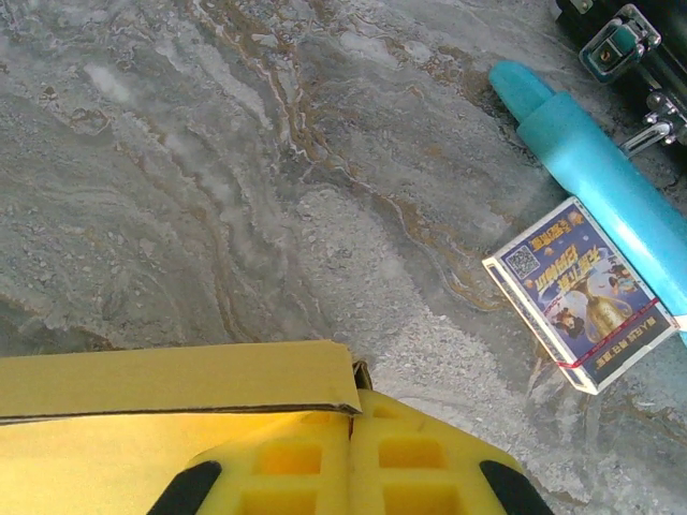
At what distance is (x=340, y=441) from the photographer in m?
0.070

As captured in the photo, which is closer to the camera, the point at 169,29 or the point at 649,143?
the point at 649,143

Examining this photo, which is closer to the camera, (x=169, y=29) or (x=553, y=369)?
(x=553, y=369)

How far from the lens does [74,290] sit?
9.06 inches

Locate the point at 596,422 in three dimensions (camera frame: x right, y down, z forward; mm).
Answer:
(139, 91, 229)

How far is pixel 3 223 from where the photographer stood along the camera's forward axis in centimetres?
23.4

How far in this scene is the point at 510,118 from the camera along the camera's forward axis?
0.828 feet

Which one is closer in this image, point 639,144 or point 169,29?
point 639,144

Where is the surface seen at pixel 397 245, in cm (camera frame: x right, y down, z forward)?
(3.0, -0.7, 24.0)

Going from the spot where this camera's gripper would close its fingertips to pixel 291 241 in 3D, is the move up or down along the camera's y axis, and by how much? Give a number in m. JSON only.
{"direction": "up", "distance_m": 0.045}

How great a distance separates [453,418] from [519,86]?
0.186 metres

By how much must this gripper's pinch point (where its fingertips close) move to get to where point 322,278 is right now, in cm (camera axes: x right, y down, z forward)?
(-1.4, -2.4, 14.2)

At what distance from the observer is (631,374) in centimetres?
23.3

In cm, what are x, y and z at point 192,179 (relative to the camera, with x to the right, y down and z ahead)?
(-8.8, -4.5, 24.1)

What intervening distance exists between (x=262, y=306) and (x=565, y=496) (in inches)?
7.61

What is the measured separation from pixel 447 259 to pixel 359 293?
5.4cm

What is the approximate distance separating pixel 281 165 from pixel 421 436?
0.198 meters

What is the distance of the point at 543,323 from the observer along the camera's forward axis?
0.217m

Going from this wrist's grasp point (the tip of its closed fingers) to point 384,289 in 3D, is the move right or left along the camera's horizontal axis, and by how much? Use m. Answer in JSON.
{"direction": "right", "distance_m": 0.021}

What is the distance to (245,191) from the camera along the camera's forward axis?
24.1 cm

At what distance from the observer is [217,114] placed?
24.7cm

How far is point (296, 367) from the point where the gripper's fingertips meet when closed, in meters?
0.016

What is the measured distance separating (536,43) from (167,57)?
227mm

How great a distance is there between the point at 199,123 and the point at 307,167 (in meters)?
0.069

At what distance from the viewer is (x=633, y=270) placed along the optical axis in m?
0.222
